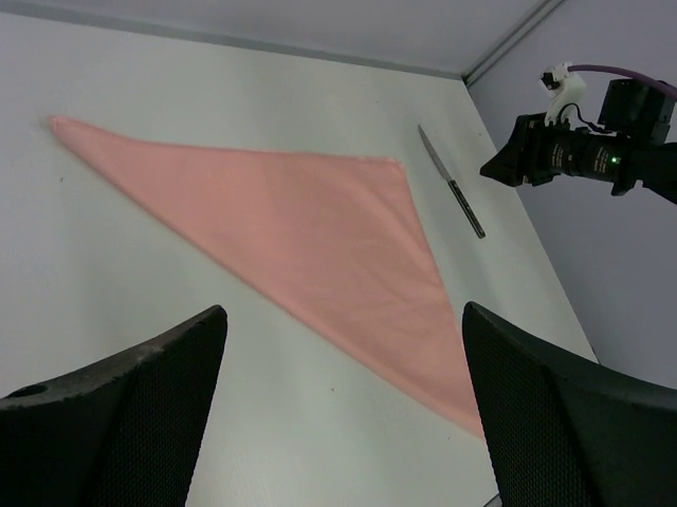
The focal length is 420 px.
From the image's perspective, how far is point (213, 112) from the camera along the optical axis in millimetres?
536

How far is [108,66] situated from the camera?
48.4cm

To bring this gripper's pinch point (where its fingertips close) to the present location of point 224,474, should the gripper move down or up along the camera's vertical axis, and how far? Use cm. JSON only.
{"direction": "down", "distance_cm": 18.8}

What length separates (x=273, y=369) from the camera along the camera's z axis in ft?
1.476

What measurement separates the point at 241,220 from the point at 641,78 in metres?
0.495

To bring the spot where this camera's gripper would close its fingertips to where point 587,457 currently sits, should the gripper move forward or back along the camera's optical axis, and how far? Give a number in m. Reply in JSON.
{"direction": "back", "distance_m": 0.079}

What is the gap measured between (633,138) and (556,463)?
21.26 inches

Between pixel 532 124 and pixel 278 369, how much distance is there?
46.1 cm

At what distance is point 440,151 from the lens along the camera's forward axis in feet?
2.505

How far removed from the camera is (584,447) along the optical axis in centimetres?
7.1

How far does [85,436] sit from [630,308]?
0.931 meters

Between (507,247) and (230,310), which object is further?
(507,247)

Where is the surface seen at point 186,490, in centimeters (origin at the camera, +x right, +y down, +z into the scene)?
(-4.3, 6.4, 11.2)

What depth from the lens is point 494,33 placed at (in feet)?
2.782

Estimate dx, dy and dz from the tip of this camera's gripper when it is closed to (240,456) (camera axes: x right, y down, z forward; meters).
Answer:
(-0.099, 0.177, 0.252)

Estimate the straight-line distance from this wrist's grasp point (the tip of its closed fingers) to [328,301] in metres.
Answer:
0.371

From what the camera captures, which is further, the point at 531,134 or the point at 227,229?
the point at 531,134

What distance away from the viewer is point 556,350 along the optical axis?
3.86 inches

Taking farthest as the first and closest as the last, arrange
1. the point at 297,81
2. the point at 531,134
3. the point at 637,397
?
the point at 297,81
the point at 531,134
the point at 637,397

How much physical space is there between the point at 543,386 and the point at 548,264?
81.2 centimetres

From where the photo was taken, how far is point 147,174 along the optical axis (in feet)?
1.500

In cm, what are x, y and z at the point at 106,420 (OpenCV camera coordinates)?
(-4.4, 3.0, 7.5)

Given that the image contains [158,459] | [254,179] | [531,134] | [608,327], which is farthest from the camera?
[608,327]

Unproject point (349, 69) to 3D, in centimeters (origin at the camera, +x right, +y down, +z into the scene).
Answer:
(0.9, -32.5, 71.9)

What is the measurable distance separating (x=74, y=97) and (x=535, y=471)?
53.8 centimetres

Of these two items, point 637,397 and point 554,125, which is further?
point 554,125

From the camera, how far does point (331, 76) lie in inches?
26.99
